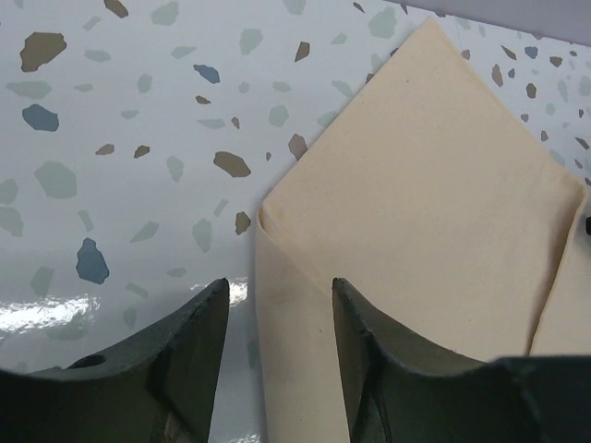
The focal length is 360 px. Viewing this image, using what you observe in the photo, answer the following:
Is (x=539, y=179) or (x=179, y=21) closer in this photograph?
(x=179, y=21)

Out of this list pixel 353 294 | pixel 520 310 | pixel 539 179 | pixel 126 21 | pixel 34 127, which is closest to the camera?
pixel 353 294

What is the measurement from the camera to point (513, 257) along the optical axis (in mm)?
261

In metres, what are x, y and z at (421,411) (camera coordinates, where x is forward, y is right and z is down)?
(0.053, 0.018, 0.028)

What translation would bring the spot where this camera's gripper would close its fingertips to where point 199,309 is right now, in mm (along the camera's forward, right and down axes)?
(-41, -22, 1)

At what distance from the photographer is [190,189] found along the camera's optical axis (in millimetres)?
188

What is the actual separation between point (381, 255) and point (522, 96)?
20.6cm

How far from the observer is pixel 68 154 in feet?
0.56

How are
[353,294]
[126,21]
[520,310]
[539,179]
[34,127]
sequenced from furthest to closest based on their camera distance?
[539,179], [520,310], [126,21], [34,127], [353,294]

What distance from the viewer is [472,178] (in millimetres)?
262

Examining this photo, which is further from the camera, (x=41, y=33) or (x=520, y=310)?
(x=520, y=310)

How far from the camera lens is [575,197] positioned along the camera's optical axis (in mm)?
301

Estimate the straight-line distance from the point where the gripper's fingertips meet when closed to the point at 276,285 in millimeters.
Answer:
47

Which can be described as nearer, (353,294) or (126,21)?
(353,294)

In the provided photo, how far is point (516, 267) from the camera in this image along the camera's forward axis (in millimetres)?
260

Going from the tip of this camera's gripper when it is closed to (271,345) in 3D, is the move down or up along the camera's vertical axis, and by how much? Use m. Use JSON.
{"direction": "down", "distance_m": 0.038}

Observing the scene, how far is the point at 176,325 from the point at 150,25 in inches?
7.08

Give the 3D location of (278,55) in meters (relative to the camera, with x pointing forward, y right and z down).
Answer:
(0.224, -0.014, -0.106)

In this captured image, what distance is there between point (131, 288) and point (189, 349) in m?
0.10

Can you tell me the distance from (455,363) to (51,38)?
0.738ft

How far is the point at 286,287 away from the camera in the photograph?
195 mm

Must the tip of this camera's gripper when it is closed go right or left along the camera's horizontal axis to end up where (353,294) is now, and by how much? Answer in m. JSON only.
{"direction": "right", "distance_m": 0.026}

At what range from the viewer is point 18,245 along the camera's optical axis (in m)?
0.16

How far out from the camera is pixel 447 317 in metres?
0.23

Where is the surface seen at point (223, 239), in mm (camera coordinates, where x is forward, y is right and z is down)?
(189, -41, 8)

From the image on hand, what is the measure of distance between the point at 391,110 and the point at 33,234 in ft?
0.72

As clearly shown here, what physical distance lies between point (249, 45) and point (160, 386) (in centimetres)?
20.5
